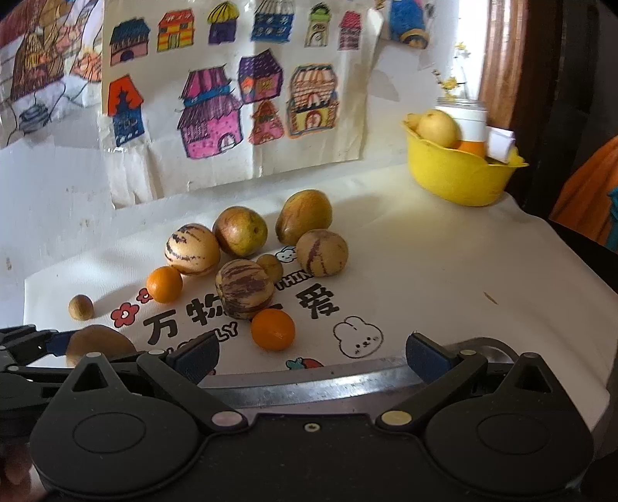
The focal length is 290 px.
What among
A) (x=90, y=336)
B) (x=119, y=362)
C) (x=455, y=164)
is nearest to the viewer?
(x=119, y=362)

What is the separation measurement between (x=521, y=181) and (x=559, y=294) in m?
0.412

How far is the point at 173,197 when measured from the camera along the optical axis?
0.331 m

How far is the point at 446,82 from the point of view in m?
0.377

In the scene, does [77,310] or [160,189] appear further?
[160,189]

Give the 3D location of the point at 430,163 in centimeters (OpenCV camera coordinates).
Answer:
(17.0, -14.8, 37.1)

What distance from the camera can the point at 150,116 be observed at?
10.07 inches

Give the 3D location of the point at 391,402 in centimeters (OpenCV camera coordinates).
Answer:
(5.8, 10.0, 19.1)

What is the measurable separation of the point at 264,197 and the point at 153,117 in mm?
189

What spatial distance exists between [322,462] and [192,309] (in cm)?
23.2

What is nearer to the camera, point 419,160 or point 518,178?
point 419,160

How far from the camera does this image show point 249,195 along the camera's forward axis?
0.385 meters

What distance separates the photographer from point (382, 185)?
1.432 feet

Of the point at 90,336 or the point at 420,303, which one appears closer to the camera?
the point at 90,336

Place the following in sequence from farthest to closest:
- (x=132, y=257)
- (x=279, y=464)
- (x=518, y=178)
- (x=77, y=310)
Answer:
(x=518, y=178) > (x=132, y=257) > (x=77, y=310) > (x=279, y=464)

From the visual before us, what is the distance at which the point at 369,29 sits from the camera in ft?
0.995

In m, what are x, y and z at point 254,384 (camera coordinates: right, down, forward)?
(-0.040, 0.081, 0.185)

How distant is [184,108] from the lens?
27.0cm

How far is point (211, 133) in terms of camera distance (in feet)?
1.007

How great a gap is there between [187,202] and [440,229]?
333 millimetres

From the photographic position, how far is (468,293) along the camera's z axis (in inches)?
10.81

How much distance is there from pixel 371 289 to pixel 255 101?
25.7cm

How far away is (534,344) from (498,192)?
259mm
